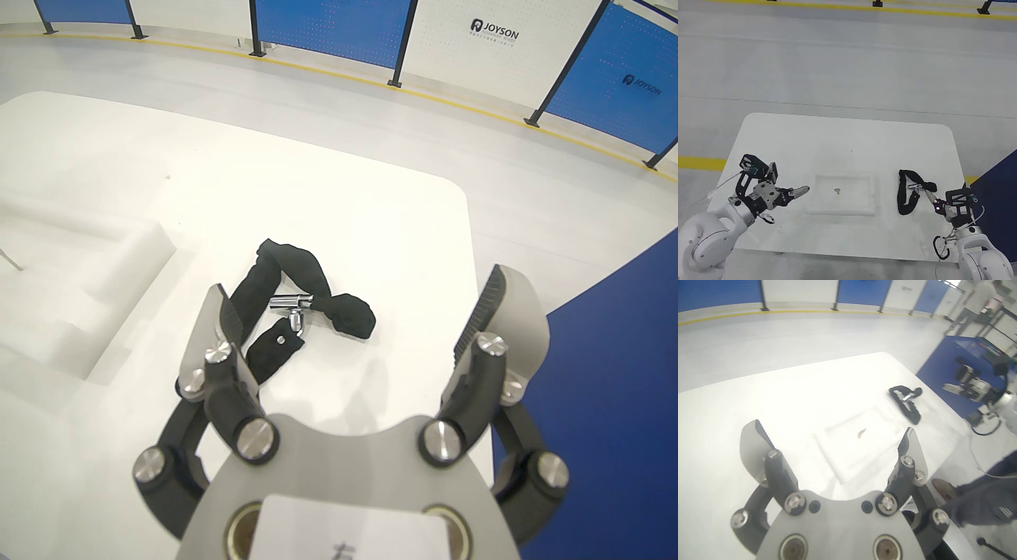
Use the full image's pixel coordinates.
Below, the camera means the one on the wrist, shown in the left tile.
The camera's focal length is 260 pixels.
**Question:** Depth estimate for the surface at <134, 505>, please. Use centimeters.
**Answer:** Estimated at 16.3 cm.

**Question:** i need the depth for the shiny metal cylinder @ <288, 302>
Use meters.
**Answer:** Looks like 0.263 m.

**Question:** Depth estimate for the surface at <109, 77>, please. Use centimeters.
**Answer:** I'd say 191.8 cm.

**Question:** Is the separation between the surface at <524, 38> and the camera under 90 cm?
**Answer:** No

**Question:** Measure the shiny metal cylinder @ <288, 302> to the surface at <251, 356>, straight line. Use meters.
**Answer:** 0.063 m

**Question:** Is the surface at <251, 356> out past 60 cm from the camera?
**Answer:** No

